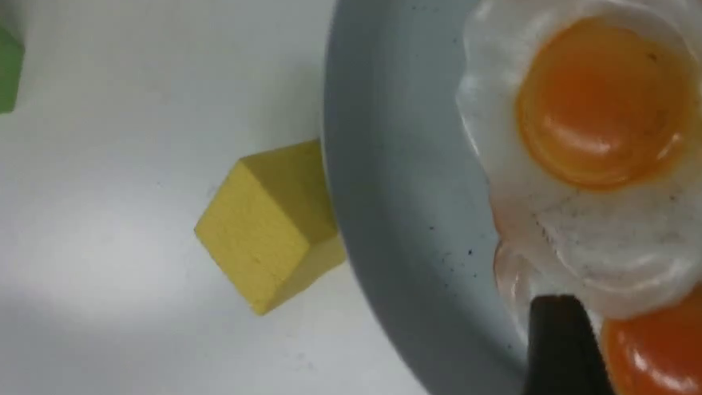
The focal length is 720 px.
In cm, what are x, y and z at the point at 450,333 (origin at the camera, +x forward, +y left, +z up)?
(22.5, -3.1, -4.3)

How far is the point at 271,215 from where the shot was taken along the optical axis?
224 millimetres

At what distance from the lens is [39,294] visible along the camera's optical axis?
1.319 ft

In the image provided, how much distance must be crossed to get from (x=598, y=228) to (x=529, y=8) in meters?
0.059

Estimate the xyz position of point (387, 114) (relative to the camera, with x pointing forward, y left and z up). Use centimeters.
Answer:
(22.8, -1.2, 2.6)

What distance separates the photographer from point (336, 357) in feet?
0.895

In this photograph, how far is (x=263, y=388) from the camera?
302 millimetres

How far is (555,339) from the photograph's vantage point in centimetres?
9.8

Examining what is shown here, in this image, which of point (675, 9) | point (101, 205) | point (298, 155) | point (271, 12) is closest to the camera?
point (675, 9)

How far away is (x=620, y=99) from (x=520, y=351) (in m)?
0.090

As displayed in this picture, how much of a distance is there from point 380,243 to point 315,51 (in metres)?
0.072

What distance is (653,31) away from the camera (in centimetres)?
16.1

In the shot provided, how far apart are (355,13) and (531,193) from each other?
75 mm

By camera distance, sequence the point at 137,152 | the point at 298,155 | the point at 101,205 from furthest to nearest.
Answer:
the point at 101,205
the point at 137,152
the point at 298,155

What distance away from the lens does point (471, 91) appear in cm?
19.8

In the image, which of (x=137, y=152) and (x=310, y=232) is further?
(x=137, y=152)

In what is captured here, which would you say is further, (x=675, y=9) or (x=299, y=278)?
(x=299, y=278)

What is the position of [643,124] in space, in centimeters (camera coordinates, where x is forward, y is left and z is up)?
(16.2, -6.8, 1.7)

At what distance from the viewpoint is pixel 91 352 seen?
1.247 ft

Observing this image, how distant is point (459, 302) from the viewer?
227 mm

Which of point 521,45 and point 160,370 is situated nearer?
point 521,45

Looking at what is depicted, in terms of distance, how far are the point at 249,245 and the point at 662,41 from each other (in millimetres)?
135

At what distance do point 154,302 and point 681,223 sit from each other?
243 millimetres
